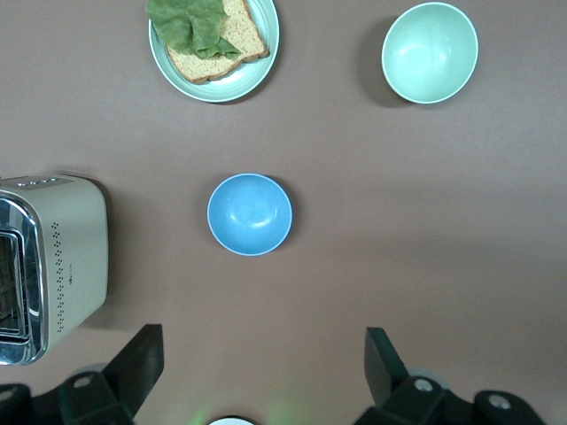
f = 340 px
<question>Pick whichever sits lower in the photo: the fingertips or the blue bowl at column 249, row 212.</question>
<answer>The fingertips.</answer>
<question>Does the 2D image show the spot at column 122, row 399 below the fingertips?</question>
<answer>Yes.</answer>
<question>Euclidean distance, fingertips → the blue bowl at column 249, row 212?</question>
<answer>About 43.8 centimetres.</answer>
